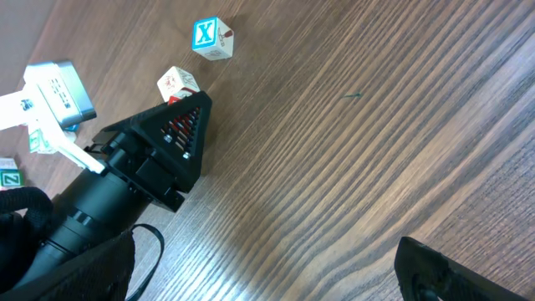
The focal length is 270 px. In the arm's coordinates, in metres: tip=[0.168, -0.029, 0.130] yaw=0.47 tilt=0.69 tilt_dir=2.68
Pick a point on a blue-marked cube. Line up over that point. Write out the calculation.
Blue-marked cube: at (212, 43)
Spot straight below the gripper: (341, 210)
Offset right in the picture ≈ -0.112 m
Offset up in the picture ≈ 0.155 m
Picture right, in the arm's axes = (cos(yaw), sin(yaw)) = (cos(0.47), sin(0.47)) = (0.892, 0.453)
Picture up, in the arm's axes = (-sin(yaw), cos(yaw)) = (-0.453, 0.892)
Move = offset right · picture right + offset up · picture up = -0.112 · (0.892, 0.453) + 0.155 · (-0.453, 0.892) = (-0.170, 0.088) m
New position = tip + move = (0.168, -0.029) + (-0.170, 0.088) = (-0.002, 0.059) m
Distance to move = √((-0.170)² + 0.088²) = 0.191 m
Lined up before the move (within 0.02 m)? 0.191 ≥ 0.02, so no
